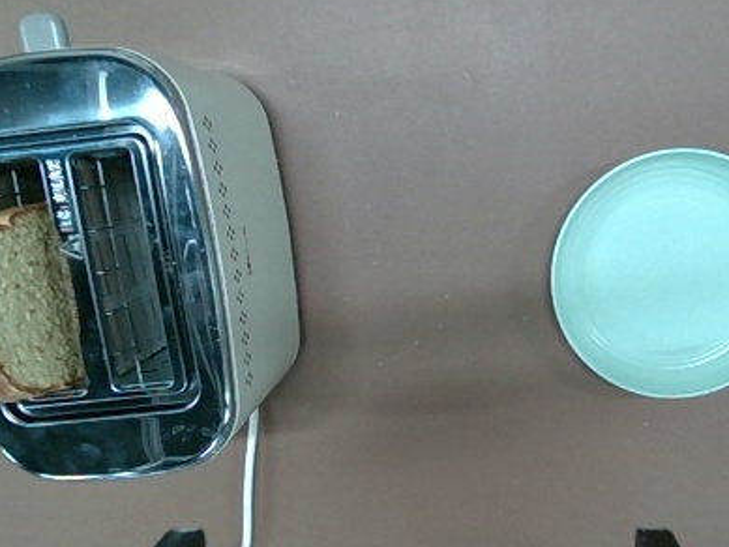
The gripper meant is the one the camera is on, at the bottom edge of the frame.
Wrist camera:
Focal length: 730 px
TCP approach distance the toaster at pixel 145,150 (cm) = 24.3
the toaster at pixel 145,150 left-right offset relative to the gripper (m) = left: 0.168
